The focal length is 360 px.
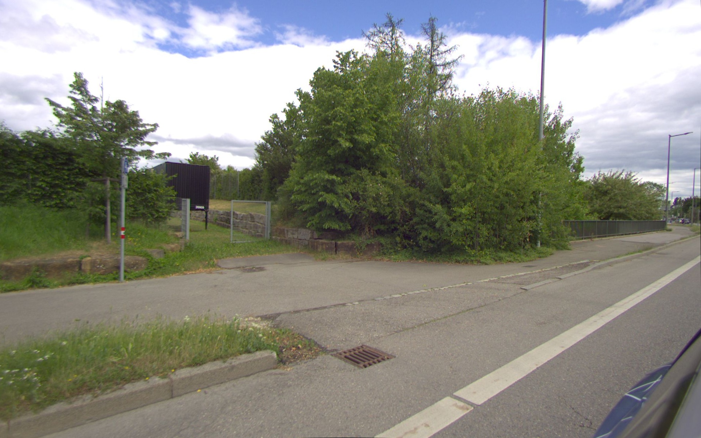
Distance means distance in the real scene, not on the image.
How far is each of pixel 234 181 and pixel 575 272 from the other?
35.7 m

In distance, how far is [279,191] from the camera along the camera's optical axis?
58.3ft

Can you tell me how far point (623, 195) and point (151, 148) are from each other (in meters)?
43.4

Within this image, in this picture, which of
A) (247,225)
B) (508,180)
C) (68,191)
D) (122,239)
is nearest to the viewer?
(122,239)

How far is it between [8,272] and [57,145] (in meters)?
5.40

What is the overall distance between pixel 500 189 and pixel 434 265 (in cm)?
360

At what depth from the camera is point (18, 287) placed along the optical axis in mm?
7771

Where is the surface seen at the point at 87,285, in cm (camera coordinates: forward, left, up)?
(814, 579, -153)

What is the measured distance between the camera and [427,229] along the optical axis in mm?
13710

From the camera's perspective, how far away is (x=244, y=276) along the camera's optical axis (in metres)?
9.61

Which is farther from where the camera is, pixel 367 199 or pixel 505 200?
pixel 367 199

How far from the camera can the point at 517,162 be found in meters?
12.8

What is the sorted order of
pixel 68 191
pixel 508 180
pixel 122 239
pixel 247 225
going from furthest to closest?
pixel 247 225, pixel 508 180, pixel 68 191, pixel 122 239

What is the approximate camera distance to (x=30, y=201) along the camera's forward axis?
1129 cm

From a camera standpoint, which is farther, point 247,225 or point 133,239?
point 247,225

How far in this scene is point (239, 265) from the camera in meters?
11.4

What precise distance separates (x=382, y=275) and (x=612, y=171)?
51.9 meters

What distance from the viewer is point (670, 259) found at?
42.4 feet

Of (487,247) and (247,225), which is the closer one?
(487,247)

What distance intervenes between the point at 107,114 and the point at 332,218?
778 centimetres

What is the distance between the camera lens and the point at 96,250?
950 centimetres

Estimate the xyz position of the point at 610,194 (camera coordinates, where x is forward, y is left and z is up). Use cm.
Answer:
(3881, -2833, 208)

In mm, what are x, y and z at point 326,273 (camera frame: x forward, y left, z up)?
(10067, 522, -1584)
